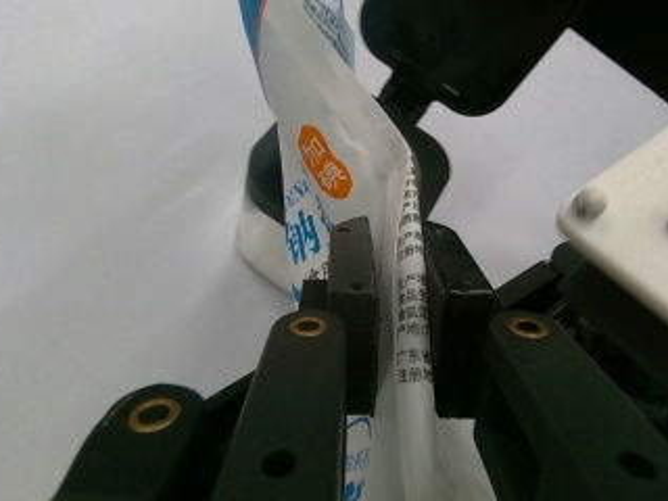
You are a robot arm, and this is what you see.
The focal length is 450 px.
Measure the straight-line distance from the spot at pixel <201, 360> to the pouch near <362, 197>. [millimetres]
approximately 139 millimetres
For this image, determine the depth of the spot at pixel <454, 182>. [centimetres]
approximately 30.2 centimetres
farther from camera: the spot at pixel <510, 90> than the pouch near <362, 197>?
yep
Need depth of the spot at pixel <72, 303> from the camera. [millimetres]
approximately 215 millimetres
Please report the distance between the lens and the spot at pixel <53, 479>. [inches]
approximately 7.4 inches
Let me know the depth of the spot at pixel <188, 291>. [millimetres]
approximately 230 millimetres
